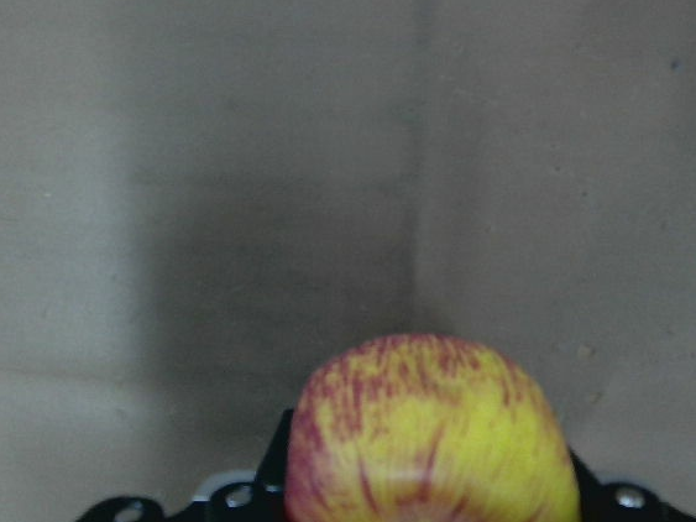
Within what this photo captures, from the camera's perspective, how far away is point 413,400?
0.365 ft

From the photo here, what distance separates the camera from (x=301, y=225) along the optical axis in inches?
6.43

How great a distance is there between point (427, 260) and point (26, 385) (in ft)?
0.440

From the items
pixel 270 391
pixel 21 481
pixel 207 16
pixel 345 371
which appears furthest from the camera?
pixel 21 481

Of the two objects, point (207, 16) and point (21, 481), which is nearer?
point (207, 16)

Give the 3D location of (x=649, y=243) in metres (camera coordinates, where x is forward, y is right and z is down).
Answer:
(0.153, 0.081, -0.005)

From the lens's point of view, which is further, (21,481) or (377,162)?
(21,481)

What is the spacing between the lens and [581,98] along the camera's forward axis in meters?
0.146

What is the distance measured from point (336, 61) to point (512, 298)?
0.081 metres

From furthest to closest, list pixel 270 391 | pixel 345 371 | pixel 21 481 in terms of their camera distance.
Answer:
pixel 21 481 → pixel 270 391 → pixel 345 371

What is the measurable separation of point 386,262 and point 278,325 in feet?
0.123

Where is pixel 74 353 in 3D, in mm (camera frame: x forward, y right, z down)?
(183, -85, 29)

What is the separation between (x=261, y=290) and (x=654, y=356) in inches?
4.49

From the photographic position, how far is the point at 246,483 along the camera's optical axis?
114 millimetres

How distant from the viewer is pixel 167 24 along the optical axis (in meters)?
0.154

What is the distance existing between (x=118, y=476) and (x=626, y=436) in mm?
161

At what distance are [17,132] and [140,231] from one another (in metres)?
0.044

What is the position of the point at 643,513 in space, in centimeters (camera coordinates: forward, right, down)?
(10.1, 5.2, 4.5)

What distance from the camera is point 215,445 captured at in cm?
18.5

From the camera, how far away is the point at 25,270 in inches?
7.00

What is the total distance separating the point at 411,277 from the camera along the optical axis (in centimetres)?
16.3

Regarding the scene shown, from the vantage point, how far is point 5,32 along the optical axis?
0.524 ft

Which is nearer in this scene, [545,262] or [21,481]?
[545,262]
